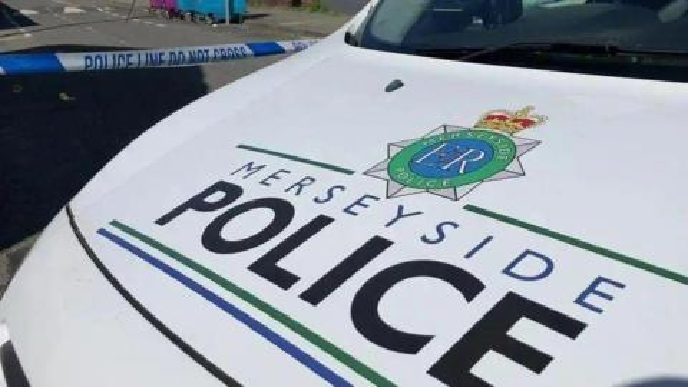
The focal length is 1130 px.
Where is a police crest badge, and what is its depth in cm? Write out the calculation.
Location: (459, 156)
Edges: (364, 174), (546, 119)
Span in pixels = √((546 - 364)² + (174 - 119)²) = 190 px
Actual span ≈ 27.0 cm
Depth = focal length · actual span / span in pixels = 1130 · 27.0 / 190 = 160.6 cm
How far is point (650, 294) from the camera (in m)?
1.294
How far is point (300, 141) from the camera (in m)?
1.782
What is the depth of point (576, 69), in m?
1.769
